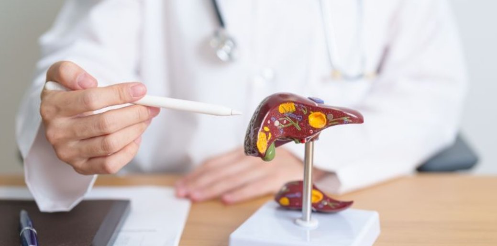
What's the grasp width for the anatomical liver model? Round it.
~11 centimetres
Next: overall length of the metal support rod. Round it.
~7 centimetres
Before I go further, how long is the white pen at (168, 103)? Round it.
~16 centimetres
